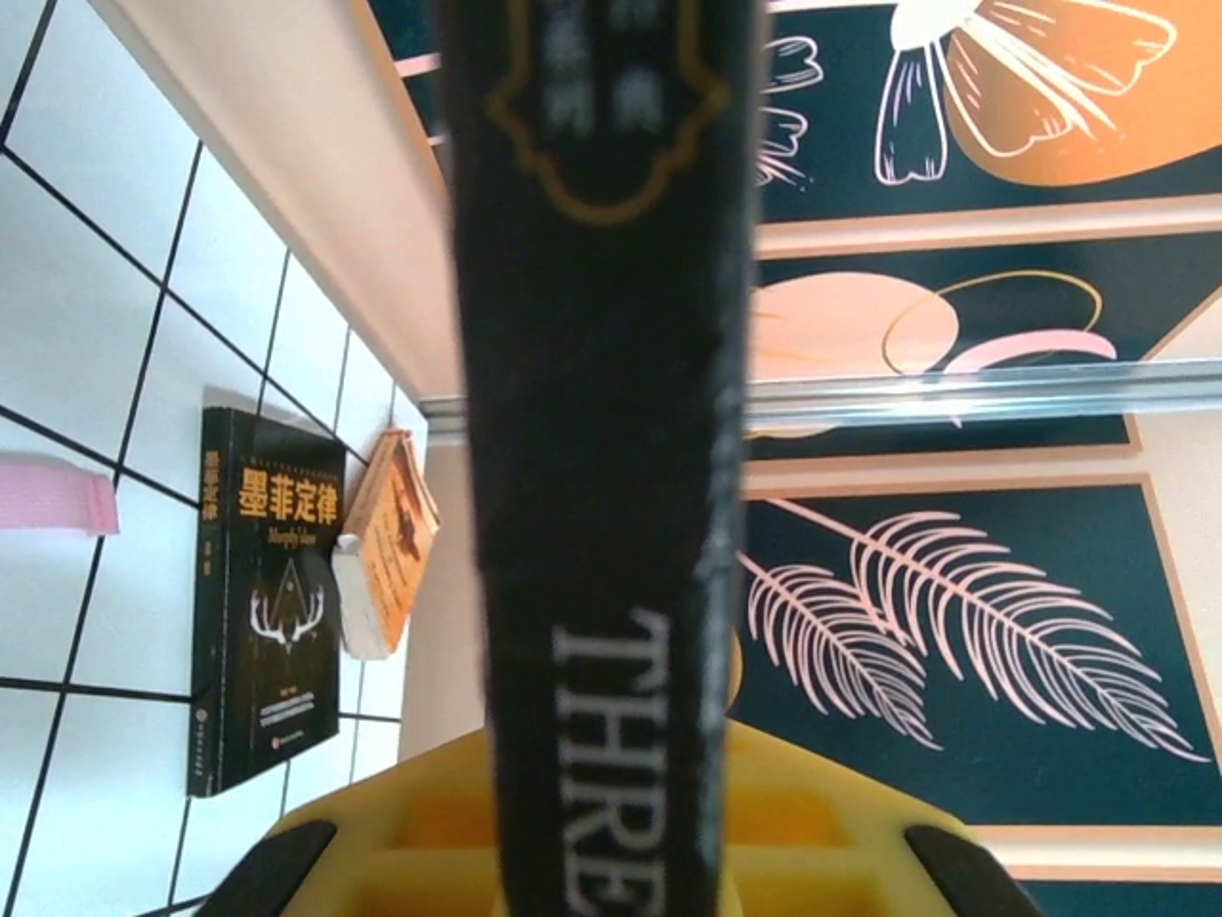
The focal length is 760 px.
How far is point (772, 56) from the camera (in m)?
0.422
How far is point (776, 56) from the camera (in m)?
0.422
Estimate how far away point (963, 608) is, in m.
0.725
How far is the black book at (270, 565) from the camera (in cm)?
45.3
